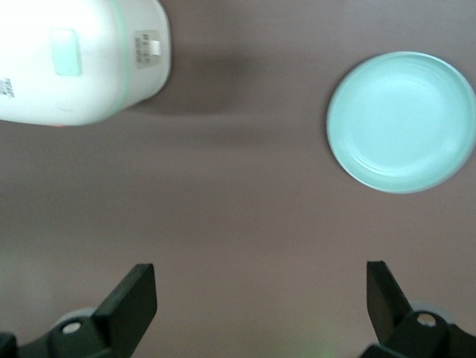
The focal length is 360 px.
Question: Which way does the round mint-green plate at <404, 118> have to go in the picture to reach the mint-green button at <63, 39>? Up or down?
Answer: up

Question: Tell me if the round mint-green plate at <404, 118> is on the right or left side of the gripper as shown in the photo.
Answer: right

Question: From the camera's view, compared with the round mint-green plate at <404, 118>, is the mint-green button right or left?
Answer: left

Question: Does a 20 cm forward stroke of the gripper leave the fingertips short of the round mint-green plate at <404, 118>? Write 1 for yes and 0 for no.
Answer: 1

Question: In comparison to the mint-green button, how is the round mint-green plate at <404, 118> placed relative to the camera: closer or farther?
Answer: farther

